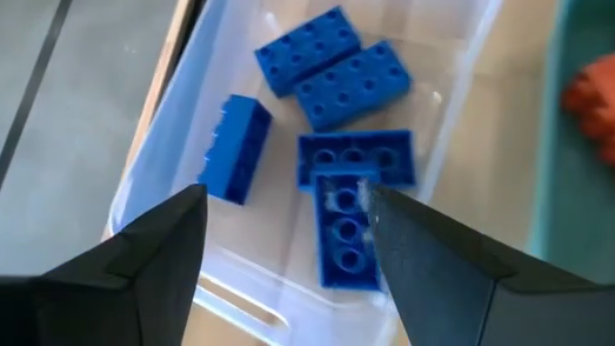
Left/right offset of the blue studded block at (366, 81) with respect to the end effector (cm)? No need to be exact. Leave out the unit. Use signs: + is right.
5
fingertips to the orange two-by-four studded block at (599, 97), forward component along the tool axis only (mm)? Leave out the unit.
79
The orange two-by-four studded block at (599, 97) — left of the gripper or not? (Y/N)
N.
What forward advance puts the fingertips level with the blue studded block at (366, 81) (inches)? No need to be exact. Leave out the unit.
5
